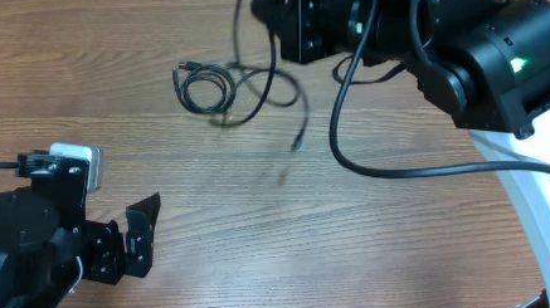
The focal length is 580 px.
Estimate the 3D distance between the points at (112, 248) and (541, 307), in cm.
36.0
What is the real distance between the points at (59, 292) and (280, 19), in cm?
31.1
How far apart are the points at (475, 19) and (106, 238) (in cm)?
34.5
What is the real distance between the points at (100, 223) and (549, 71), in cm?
36.5
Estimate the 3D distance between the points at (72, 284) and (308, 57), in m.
0.28
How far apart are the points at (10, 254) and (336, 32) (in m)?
0.29
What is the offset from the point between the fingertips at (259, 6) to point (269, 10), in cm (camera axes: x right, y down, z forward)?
0.9, 0.5, -0.7
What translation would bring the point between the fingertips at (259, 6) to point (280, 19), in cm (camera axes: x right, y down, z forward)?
1.8, 1.6, -1.9
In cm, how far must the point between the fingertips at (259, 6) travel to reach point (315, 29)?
10.3
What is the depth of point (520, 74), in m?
0.35
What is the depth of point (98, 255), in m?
0.52
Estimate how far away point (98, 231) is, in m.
0.51
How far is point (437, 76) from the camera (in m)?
0.36
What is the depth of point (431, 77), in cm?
37.1
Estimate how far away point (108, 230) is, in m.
0.50
